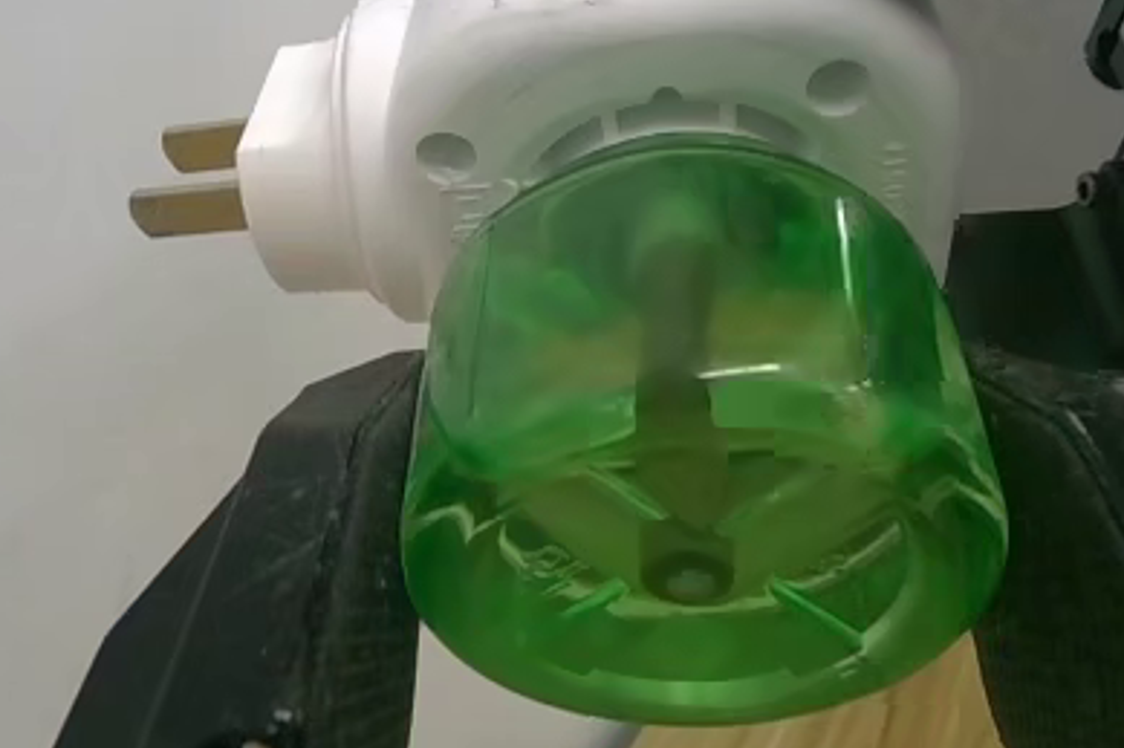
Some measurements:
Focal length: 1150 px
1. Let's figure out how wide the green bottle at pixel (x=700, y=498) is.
About 1.5 in.
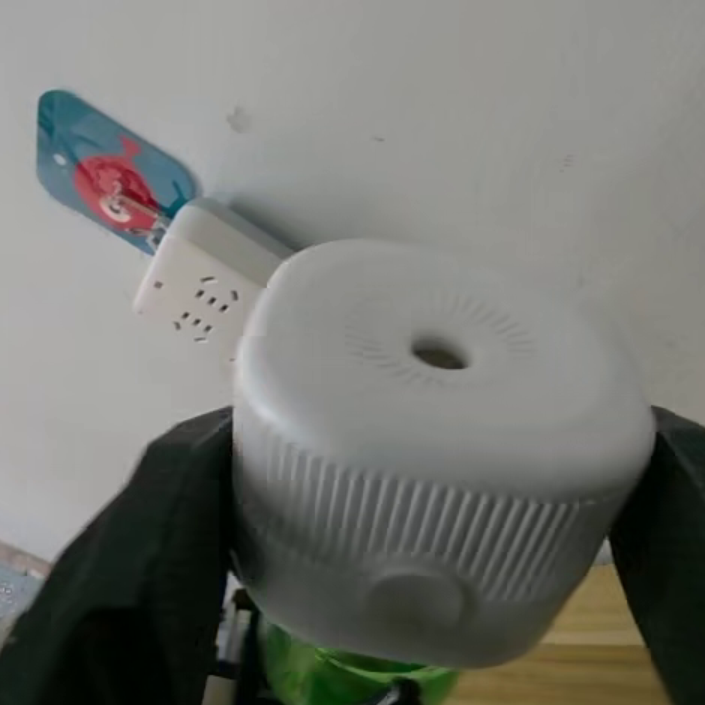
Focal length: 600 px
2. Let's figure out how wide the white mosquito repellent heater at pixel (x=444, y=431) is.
About 2.0 in.
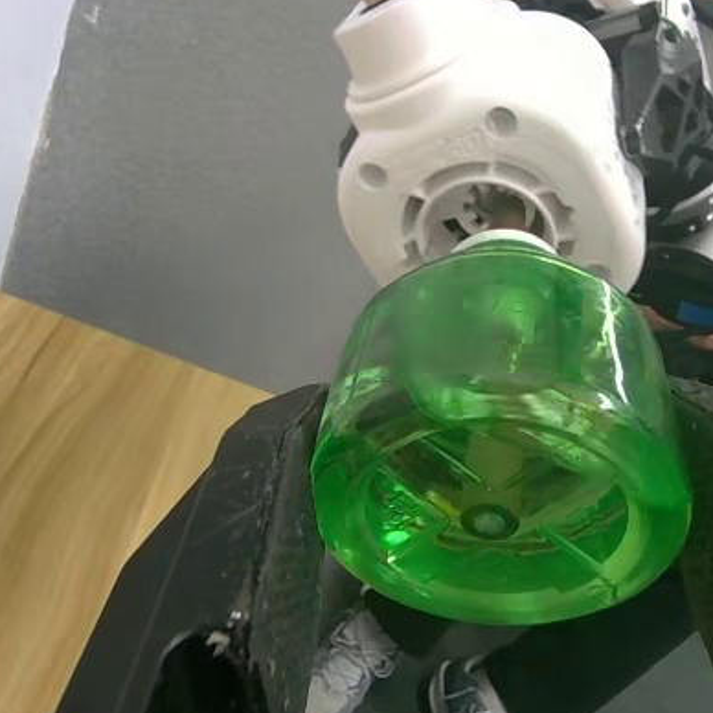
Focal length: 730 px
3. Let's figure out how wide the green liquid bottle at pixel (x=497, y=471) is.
About 1.6 in.
